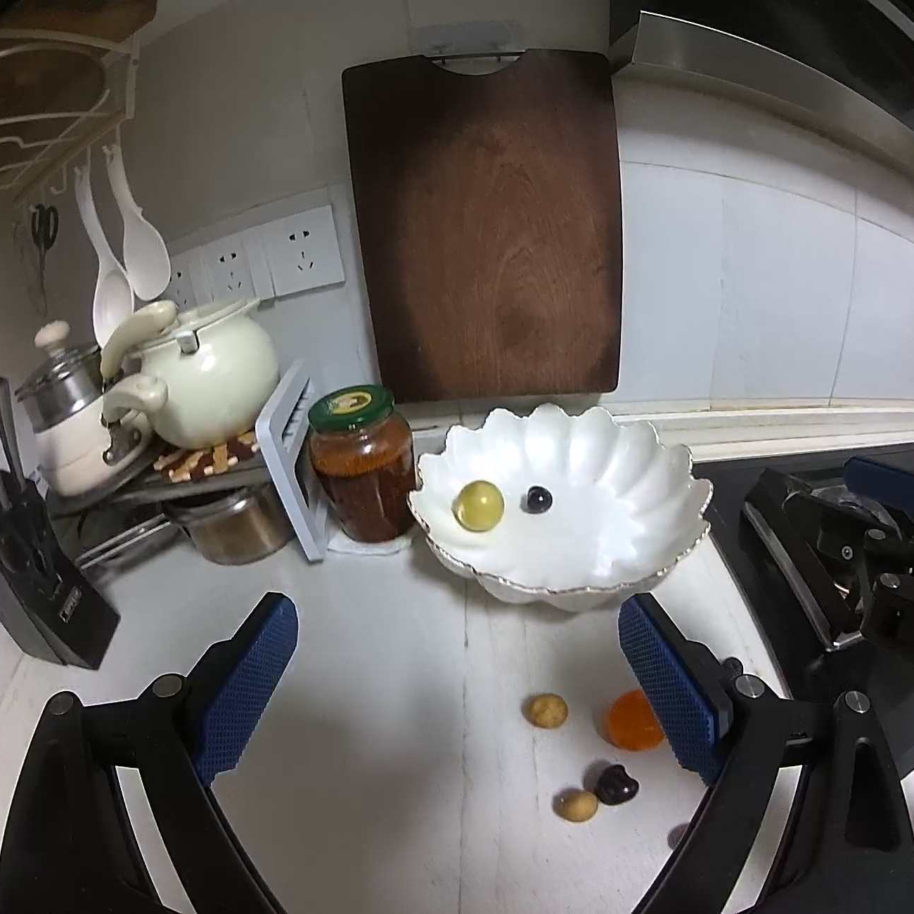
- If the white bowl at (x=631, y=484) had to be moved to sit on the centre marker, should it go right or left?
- Left
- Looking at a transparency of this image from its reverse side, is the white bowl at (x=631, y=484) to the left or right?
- Left
